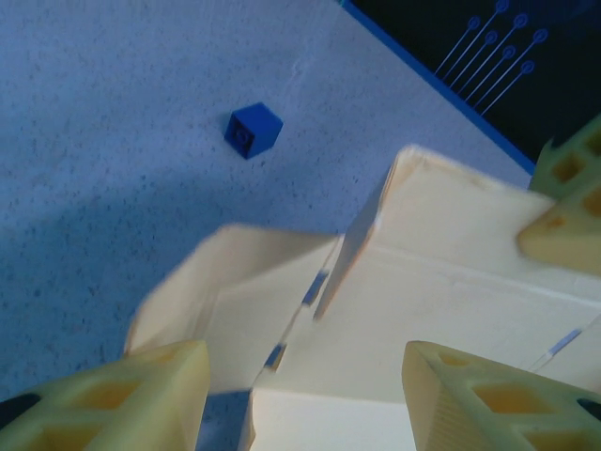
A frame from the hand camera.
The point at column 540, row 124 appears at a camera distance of 577 mm.
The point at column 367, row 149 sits 425 mm from the camera.
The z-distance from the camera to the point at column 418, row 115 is 523 mm.
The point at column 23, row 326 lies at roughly 202 mm from the camera.
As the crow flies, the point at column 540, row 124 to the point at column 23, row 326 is 691 mm.
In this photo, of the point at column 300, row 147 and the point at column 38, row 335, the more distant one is the point at column 300, row 147.
